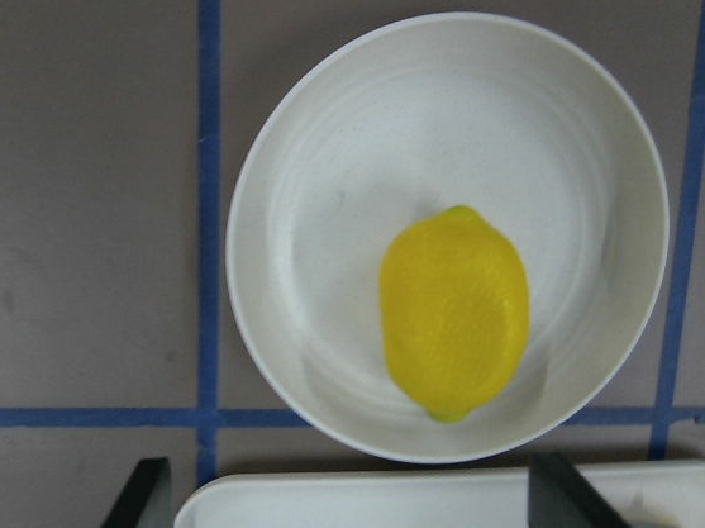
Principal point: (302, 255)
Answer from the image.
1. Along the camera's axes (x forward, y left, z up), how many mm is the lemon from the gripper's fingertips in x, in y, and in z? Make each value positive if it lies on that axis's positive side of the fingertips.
[82, -50, 46]
